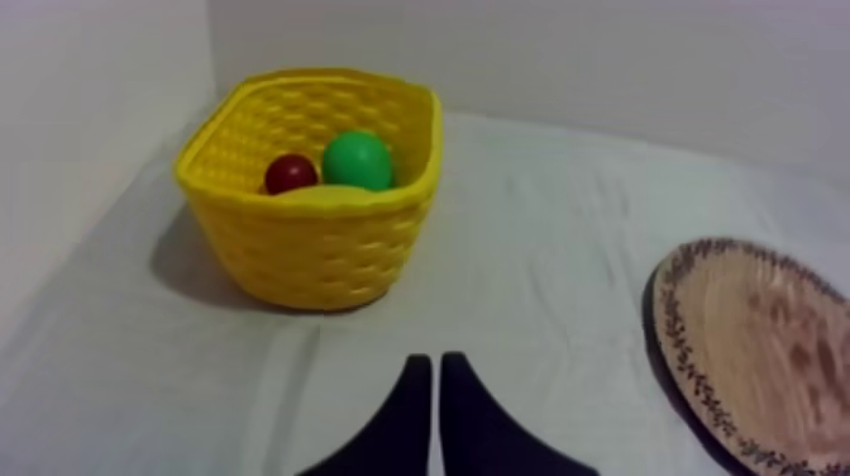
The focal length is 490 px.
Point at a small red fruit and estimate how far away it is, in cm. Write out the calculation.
Location: (290, 172)
Endpoints: (264, 178), (312, 166)
Size in the image = sqrt((312 - 264)^2 + (178 - 166)^2) = 49 px
True size: about 4.4 cm
Depth = focal length * true size / size in the image = 490 * 4.4 / 49 = 44.0 cm
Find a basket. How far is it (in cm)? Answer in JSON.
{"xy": [314, 242], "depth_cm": 29.2}
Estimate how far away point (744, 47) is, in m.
0.503
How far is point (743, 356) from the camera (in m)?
0.323
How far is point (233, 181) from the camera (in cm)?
39.0
